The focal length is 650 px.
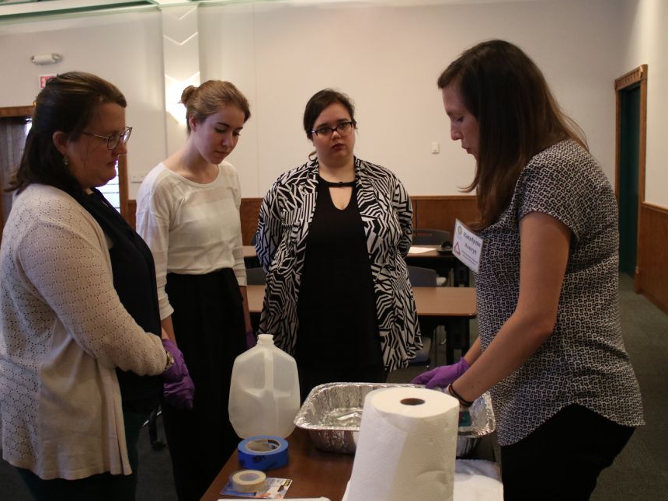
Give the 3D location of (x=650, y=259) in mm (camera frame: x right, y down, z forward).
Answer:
(2792, 75, 5829)

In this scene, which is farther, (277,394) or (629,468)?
(629,468)

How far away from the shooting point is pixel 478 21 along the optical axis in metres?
6.91

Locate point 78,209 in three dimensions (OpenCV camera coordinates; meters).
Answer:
(-0.48, -0.08, 1.21)

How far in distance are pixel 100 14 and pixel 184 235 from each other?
663 centimetres

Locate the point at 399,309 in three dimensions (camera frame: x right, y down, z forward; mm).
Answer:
(217, 196, 2166)

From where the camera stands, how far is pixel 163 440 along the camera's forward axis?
313 centimetres

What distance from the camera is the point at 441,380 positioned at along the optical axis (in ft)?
4.47

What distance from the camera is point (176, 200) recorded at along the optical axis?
1907mm

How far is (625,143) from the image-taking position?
6802 millimetres

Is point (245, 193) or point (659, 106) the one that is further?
point (245, 193)

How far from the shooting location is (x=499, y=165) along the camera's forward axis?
45.1 inches

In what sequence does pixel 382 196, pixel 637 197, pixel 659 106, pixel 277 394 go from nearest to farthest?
pixel 277 394
pixel 382 196
pixel 659 106
pixel 637 197

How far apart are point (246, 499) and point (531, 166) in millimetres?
747

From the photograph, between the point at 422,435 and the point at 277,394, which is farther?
the point at 277,394

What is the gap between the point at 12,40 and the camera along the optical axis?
7.89 m

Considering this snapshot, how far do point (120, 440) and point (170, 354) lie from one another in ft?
0.73

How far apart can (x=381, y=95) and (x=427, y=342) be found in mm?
4631

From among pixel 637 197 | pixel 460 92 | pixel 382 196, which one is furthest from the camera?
pixel 637 197

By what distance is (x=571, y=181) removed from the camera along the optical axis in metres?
1.07

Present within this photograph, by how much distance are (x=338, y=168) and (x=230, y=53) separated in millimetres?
5571

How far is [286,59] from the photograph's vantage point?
7240mm

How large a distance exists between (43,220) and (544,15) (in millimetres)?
6679
